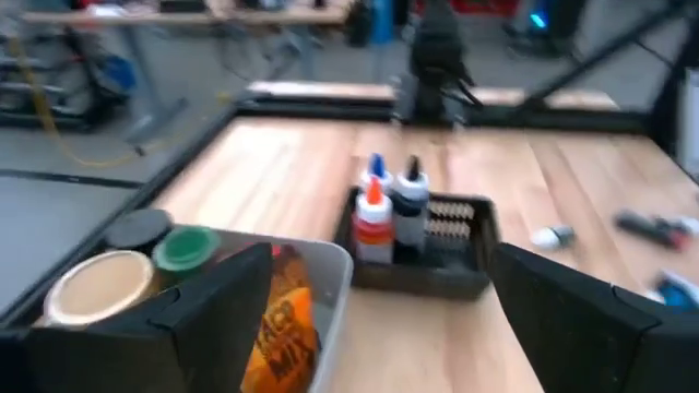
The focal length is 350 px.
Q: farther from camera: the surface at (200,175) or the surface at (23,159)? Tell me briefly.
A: Farther: the surface at (23,159)
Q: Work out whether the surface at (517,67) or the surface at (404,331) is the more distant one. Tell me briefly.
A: The surface at (517,67) lies farther out.
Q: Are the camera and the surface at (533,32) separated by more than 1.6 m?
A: Yes
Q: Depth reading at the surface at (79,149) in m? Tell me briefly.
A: Roughly 2.32 m from the viewpoint.
